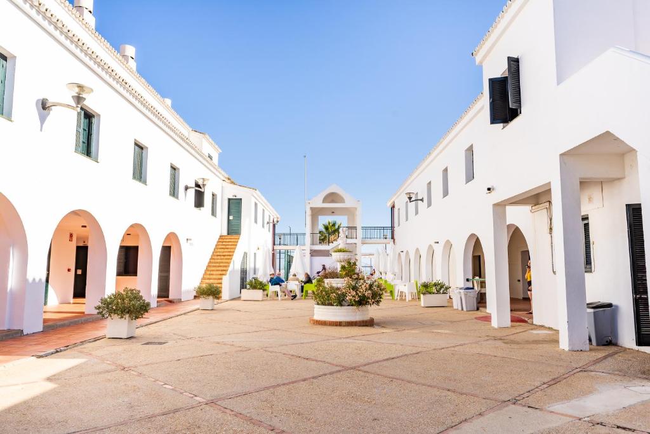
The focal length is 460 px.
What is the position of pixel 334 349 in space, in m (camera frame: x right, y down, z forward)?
(0.14, 2.02, 7.05)

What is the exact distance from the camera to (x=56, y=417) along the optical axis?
3811 mm

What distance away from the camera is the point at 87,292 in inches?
433

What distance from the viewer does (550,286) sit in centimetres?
941

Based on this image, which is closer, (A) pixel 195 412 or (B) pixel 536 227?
(A) pixel 195 412

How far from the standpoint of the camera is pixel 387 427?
11.8 feet

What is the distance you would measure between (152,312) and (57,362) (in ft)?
21.5

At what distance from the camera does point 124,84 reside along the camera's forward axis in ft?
38.0

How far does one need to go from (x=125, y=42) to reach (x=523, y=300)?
18012mm

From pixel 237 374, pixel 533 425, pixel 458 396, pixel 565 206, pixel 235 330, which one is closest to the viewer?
pixel 533 425

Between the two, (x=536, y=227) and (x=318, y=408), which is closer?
(x=318, y=408)

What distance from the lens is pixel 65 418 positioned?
3.80m

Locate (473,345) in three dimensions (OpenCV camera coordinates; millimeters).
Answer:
(2376, 2057, 7367)

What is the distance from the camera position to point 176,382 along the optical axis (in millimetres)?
5004

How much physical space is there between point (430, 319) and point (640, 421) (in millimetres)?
7682

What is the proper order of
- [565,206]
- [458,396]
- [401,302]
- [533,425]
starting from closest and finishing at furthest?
[533,425]
[458,396]
[565,206]
[401,302]

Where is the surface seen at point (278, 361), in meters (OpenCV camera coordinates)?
(-0.61, 1.91, 6.07)

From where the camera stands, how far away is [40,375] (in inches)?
208

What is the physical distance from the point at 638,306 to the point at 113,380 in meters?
7.15

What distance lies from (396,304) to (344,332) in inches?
284

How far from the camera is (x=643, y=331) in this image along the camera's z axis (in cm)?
675

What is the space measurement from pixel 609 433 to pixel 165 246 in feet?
53.0

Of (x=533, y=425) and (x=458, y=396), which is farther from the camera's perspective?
(x=458, y=396)
